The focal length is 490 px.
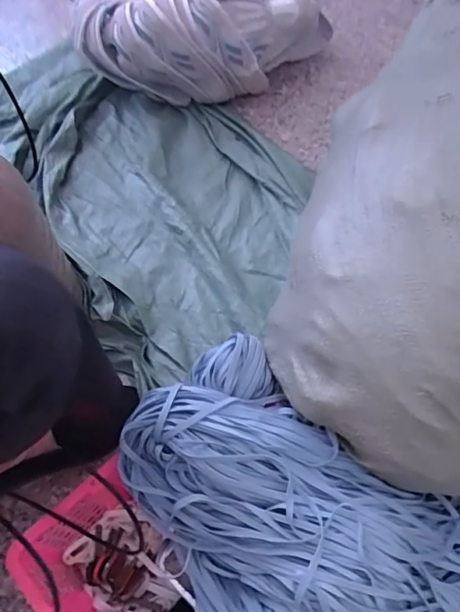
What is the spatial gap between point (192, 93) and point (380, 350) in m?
0.66

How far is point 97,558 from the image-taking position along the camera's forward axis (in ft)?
2.02

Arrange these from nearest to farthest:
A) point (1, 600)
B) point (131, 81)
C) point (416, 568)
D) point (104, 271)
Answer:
point (416, 568)
point (1, 600)
point (104, 271)
point (131, 81)

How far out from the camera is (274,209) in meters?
0.86

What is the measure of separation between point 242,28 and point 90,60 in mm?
278

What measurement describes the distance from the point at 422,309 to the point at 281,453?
222 millimetres

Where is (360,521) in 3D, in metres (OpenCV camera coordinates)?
(0.142, 0.235, 0.522)

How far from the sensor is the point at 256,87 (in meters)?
0.92

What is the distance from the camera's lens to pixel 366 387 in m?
0.47

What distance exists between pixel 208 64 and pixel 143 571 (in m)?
0.79

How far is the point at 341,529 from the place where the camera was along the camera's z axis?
516 mm

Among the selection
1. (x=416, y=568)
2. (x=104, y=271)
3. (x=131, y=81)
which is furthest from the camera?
(x=131, y=81)

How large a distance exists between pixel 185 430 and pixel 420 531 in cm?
28.8

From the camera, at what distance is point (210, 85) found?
0.90 metres

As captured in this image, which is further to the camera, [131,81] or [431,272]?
[131,81]

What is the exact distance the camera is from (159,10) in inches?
31.84

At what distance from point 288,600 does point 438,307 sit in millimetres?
340

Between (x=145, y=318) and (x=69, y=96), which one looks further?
(x=69, y=96)

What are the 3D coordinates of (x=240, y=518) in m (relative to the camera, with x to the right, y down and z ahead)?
(0.011, 0.232, 0.528)

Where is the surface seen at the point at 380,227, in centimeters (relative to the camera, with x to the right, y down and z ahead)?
(14.6, -7.6, 47.8)

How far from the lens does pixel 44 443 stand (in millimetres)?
642

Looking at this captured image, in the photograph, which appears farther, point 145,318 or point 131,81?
point 131,81

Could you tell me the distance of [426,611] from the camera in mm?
529
